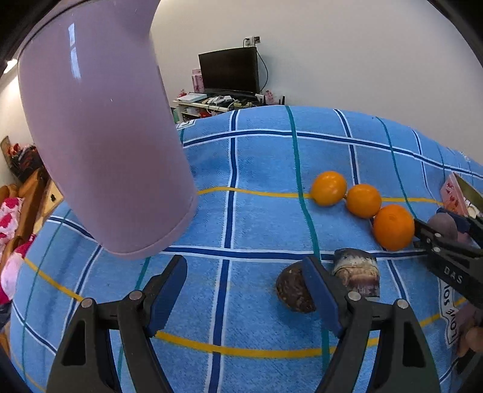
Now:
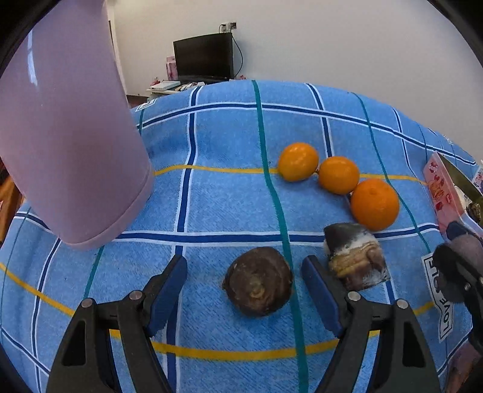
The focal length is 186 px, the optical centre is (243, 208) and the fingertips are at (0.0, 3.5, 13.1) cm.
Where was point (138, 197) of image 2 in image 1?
[187, 215]
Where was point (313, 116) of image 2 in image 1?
[342, 144]
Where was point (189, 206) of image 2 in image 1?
[234, 226]
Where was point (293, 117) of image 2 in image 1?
[324, 145]
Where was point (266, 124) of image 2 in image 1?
[301, 152]
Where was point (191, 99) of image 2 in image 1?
[231, 124]
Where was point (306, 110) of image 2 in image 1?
[335, 138]
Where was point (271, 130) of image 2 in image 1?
[305, 157]
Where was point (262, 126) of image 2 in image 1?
[297, 154]
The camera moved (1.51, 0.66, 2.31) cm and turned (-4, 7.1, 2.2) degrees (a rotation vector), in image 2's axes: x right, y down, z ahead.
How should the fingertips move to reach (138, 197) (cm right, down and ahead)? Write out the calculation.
Match in image 1: (187, 215)
Lens distortion: too large to triangulate
Estimated depth ~ 14.5 cm
Right of the camera ~ -9.2 cm
Down from the camera ~ -0.9 cm
From the fingertips = (right, down, depth) - fingertips = (-9.2, -0.9, 14.5) - (0.0, 3.5, 13.1) = (-9.2, -4.4, 1.4) cm
Is that point where the fingertips would close? no
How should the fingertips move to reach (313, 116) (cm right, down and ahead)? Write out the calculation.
Match in image 1: (342, 144)
Lens distortion: too large to triangulate
Estimated depth ~ 19.0 cm
Right of the camera ~ 8.4 cm
Down from the camera ~ -10.9 cm
From the fingertips = (right, down, depth) - fingertips = (8.4, -10.9, 19.0) - (0.0, 3.5, 13.1) = (8.4, -14.4, 5.9) cm
Is that point where the fingertips would close? no
